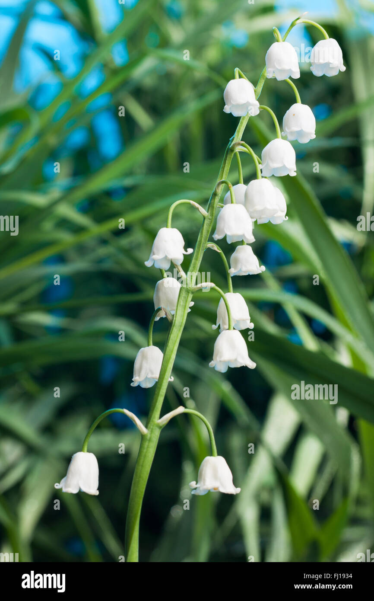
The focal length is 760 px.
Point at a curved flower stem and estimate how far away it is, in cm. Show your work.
Position in the image: (169, 363)
Edges: (129, 561), (244, 118)
Size in pixels = √((244 - 129)² + (561 - 118)²) = 458 px
Physical size ≈ 8.0 cm
Distance = focal length · physical size / size in pixels = 760 · 8.0 / 458 = 13.3 cm
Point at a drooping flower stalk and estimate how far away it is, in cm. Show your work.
Position in the image: (240, 260)
Edges: (126, 559), (307, 21)
Size in pixels = √((307 - 126)² + (559 - 21)²) = 568 px
Physical size ≈ 10.4 cm
Distance = focal length · physical size / size in pixels = 760 · 10.4 / 568 = 13.9 cm
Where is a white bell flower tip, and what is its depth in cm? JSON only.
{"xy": [214, 477], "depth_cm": 14.4}
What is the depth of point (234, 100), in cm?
13.5
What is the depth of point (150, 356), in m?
0.147
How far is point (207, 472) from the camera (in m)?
0.144
